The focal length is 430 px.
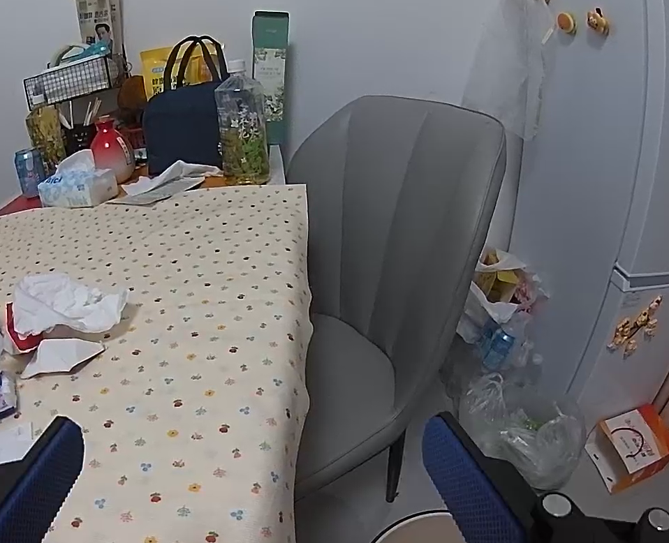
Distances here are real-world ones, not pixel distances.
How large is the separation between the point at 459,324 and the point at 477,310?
91 millimetres

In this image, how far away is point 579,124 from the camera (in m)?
0.91

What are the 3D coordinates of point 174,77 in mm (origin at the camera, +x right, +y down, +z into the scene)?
(-340, -442, 847)

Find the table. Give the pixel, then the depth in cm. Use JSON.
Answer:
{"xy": [195, 305], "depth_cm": 42.6}

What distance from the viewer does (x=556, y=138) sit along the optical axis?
3.330 ft

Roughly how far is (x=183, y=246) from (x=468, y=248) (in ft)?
1.27

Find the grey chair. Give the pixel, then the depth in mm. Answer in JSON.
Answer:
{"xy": [391, 249], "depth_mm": 803}

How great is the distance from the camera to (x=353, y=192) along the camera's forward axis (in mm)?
846

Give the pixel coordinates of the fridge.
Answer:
(628, 151)

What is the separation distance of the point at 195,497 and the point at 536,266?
47.72 inches

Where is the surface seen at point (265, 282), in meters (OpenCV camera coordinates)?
(-0.075, 0.012, 0.467)

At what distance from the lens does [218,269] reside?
491 mm

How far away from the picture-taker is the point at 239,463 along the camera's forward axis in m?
0.26

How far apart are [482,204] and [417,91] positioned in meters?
0.69

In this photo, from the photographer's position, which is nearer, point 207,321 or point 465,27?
point 207,321

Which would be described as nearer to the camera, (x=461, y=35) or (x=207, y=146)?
(x=207, y=146)

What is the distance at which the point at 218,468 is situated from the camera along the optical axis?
256 mm

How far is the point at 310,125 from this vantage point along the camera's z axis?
1.15m

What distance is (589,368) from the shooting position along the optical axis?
0.96 meters

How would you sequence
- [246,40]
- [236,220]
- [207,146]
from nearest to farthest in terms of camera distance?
1. [236,220]
2. [207,146]
3. [246,40]
